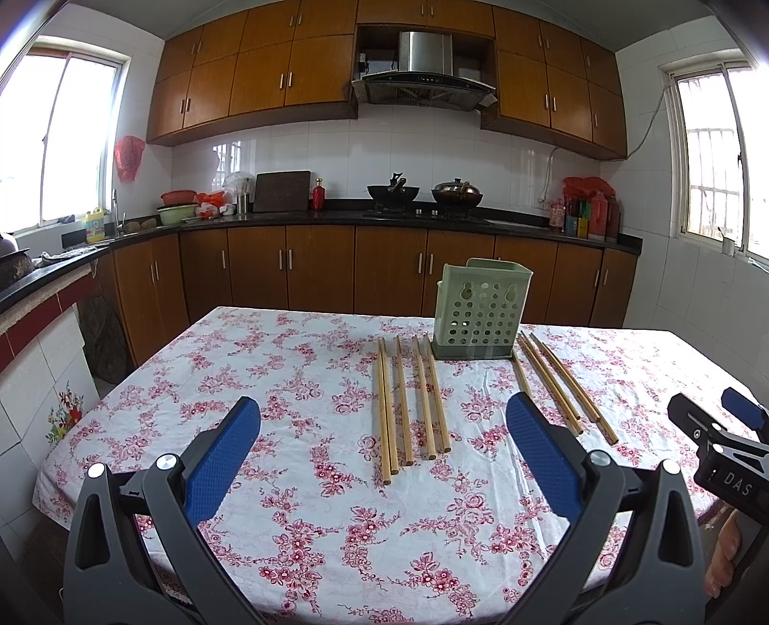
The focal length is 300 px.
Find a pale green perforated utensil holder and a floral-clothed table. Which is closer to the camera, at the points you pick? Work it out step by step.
Pale green perforated utensil holder: at (481, 313), depth ≈ 40.3 cm
Floral-clothed table: at (298, 519), depth ≈ 17.8 cm
Depths: 17.8 < 40.3
Closer to the camera: floral-clothed table
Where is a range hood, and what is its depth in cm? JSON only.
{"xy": [423, 72], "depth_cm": 123.4}
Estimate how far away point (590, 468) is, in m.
0.058
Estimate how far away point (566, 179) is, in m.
1.789
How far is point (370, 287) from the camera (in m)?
1.589
